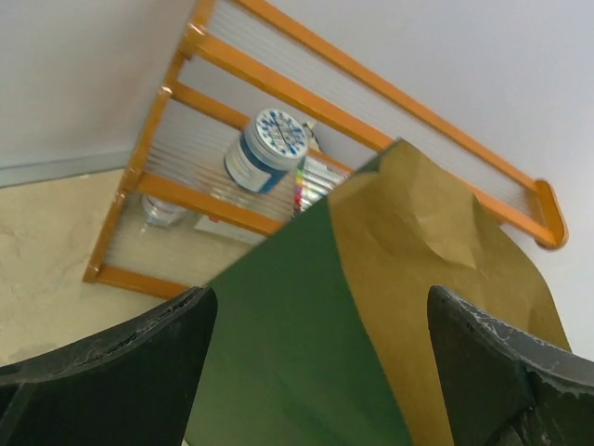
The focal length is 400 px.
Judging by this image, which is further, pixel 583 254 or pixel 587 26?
pixel 583 254

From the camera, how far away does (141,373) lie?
9.6 centimetres

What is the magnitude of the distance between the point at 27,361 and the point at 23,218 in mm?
450

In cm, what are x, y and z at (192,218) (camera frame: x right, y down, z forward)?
(-13.5, -0.5, 54.0)

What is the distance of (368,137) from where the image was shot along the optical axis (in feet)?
1.177

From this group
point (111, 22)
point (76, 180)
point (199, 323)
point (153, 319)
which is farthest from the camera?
point (76, 180)

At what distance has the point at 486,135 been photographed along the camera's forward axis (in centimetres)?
57.2

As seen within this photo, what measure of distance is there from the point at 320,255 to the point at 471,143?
1.234 feet

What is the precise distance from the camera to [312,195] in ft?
1.545

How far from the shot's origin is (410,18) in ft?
2.000

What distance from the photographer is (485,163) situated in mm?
488

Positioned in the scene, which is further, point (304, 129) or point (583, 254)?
point (583, 254)

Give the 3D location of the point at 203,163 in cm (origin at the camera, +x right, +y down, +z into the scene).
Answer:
(-9.6, -6.2, 43.0)

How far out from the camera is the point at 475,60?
55.5cm

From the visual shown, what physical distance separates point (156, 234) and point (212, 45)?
0.956 ft

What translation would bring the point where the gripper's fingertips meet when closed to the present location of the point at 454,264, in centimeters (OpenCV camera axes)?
(9.2, 0.1, 9.8)

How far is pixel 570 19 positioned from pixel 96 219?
627 mm

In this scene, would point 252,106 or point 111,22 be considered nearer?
point 111,22

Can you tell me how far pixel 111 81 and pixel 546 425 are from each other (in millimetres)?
468

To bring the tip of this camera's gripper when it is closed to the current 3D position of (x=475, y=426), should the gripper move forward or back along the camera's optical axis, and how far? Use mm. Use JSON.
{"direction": "back", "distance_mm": 56}

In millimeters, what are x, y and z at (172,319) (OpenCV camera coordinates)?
(-33, 26, 112)

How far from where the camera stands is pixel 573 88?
475mm

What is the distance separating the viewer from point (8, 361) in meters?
0.401

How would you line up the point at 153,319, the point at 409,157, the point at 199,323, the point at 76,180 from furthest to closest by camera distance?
the point at 76,180
the point at 409,157
the point at 199,323
the point at 153,319

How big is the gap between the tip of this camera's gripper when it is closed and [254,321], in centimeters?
8.7

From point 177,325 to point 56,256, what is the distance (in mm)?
415

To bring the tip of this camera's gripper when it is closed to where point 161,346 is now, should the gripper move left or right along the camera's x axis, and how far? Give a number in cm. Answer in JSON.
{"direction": "left", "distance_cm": 4.3}
